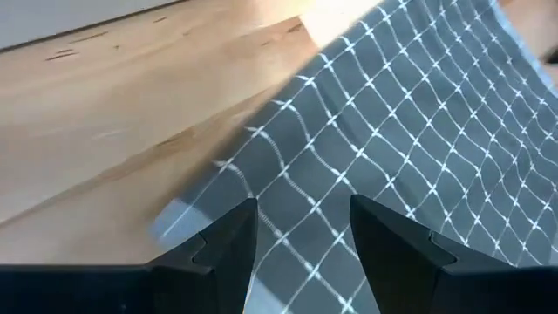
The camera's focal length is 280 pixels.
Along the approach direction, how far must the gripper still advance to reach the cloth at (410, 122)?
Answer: 164 mm forward.
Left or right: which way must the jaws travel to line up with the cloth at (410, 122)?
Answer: Looks like right.
